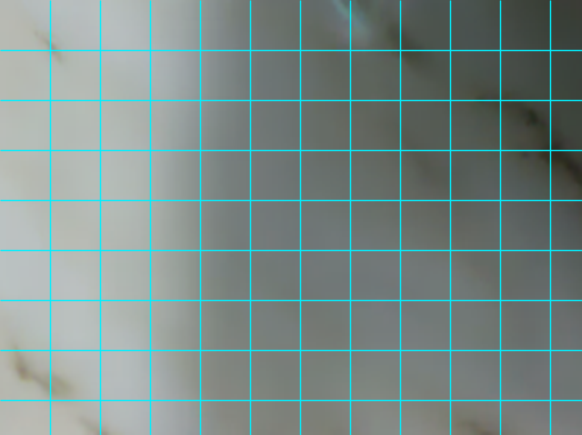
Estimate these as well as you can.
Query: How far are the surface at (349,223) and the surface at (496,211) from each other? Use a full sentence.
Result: distance from the surface at (349,223) to the surface at (496,211) is roughly 50 millimeters
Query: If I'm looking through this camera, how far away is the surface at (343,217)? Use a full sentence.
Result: From the lens, the surface at (343,217) is about 444 millimeters away.
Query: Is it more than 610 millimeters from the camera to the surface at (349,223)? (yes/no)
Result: no
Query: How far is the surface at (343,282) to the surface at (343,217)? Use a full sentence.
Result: Going straight from the surface at (343,282) to the surface at (343,217) covers 22 millimeters.
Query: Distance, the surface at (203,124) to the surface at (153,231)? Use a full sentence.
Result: The surface at (203,124) and the surface at (153,231) sit about 40 millimeters from each other.
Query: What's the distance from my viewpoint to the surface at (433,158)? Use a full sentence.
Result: The estimated depth of the surface at (433,158) from the camera is 443 millimeters.
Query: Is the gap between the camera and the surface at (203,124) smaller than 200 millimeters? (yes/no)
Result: no
